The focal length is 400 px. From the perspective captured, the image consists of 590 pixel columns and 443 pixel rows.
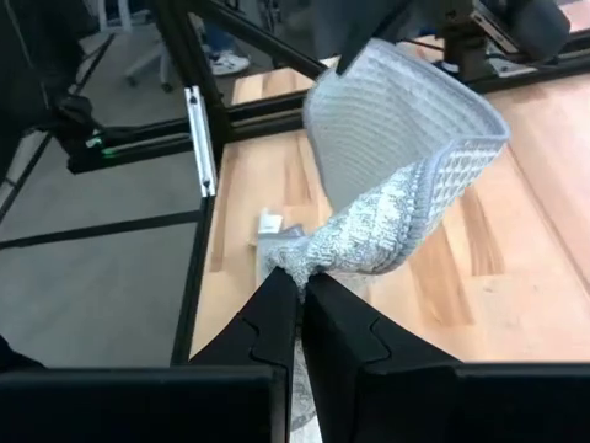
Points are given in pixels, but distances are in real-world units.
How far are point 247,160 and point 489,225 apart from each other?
0.326 metres

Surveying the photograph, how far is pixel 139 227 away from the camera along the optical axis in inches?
71.27

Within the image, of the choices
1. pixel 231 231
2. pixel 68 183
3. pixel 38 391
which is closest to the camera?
pixel 38 391

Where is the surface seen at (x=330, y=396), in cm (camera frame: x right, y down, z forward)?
(0.7, 3.4, 7.8)

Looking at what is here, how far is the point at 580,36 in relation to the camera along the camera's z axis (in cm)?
56.4

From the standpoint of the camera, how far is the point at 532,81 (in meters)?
0.553

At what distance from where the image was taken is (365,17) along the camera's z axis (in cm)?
24.3

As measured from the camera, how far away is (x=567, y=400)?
3.8cm

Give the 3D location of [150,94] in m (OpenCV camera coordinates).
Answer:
(-0.947, -0.834, 2.547)

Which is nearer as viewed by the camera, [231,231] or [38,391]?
[38,391]

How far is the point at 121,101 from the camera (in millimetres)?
2586

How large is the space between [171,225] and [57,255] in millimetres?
580

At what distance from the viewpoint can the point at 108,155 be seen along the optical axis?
0.654m

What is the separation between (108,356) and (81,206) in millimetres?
944

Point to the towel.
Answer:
(397, 160)

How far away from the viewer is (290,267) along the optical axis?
4.01 inches

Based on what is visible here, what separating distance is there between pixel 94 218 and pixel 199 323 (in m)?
1.749
